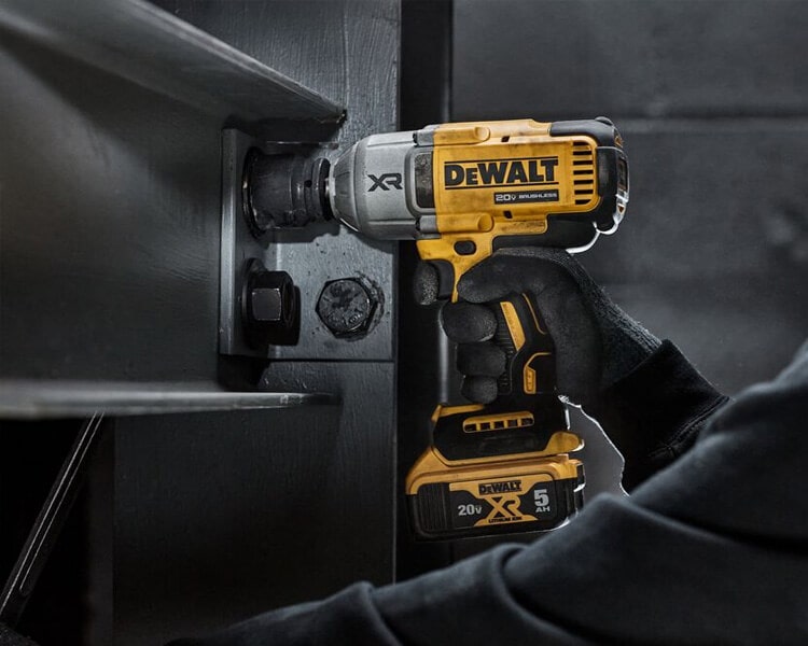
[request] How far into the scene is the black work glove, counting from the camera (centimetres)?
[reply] 87.9
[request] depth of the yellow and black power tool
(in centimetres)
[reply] 89.0
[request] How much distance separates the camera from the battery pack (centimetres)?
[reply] 89.2
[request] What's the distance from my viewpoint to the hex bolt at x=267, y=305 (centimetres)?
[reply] 91.6
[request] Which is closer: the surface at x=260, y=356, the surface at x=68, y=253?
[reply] surface at x=68, y=253
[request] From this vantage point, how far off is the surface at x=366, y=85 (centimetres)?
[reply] 94.0
